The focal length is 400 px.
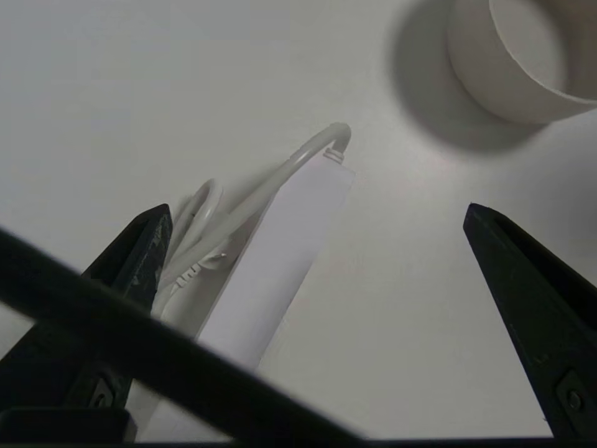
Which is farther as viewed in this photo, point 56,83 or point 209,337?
point 56,83

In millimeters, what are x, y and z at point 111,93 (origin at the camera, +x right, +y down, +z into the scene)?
(-109, -76, 228)

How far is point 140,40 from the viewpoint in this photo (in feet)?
0.761

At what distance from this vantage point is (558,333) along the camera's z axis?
8.1 centimetres

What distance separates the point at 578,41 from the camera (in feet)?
0.868

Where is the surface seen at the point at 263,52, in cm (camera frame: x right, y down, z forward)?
(-2.1, -10.3, 24.0)

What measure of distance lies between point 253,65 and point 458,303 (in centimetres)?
19.1

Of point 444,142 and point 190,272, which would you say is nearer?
point 190,272

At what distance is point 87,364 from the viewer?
6.7 cm

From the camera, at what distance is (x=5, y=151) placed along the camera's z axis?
220mm

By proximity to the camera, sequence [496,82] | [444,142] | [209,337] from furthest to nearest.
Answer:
1. [444,142]
2. [496,82]
3. [209,337]

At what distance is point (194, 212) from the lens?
227 millimetres

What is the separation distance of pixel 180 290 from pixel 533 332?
7.21 inches

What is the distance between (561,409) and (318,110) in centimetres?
19.7

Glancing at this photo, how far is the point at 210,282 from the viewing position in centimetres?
22.9

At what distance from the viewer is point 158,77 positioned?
0.232m

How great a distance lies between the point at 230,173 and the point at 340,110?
7.7 centimetres

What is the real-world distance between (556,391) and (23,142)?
0.861 feet

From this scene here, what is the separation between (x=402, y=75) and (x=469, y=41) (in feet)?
0.139

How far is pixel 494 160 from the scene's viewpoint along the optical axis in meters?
0.255

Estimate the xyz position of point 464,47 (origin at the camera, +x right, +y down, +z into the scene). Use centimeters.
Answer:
(9.3, -9.9, 22.5)

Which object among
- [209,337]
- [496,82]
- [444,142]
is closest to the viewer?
[209,337]

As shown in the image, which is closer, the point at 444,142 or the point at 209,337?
the point at 209,337
